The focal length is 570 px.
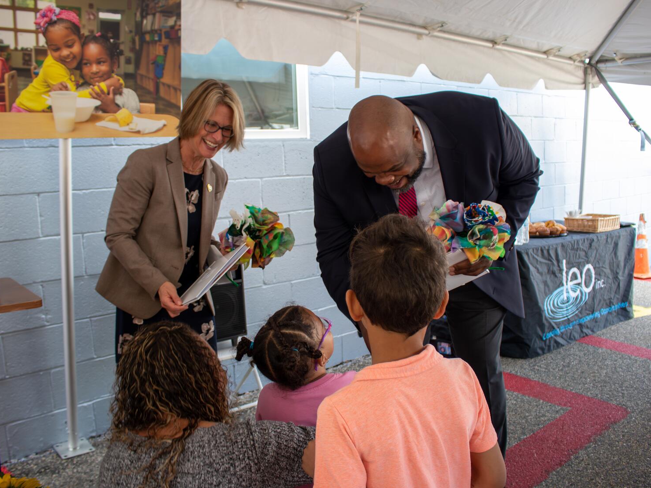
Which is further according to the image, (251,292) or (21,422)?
(251,292)

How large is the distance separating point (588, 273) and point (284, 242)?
2878 mm

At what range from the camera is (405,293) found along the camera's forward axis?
105 centimetres

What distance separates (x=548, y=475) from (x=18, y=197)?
2512mm

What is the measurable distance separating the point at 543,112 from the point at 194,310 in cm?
384

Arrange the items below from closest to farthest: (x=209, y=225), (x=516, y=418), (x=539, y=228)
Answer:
(x=209, y=225) < (x=516, y=418) < (x=539, y=228)

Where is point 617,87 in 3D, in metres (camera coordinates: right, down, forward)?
(3.11, -1.67, 6.01)

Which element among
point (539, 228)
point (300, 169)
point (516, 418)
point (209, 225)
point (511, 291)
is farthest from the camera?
point (539, 228)

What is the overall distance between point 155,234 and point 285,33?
3.38 ft

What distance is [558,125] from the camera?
16.7 ft

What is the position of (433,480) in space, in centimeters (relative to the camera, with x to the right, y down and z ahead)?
(20, 43, 104)

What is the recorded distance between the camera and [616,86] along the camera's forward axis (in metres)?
6.02

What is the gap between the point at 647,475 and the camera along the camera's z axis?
2.26 metres

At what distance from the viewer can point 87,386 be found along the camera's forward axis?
2748 mm

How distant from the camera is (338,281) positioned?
1.84 m

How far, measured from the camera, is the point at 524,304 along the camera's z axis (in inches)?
146

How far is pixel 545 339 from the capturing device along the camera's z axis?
374 cm

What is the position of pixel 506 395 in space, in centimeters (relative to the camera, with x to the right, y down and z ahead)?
(102, 85, 318)

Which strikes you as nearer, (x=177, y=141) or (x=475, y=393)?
(x=475, y=393)

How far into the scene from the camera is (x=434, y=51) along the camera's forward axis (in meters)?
3.10

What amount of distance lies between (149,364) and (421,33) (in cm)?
240

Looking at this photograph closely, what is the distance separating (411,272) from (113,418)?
2.42 feet
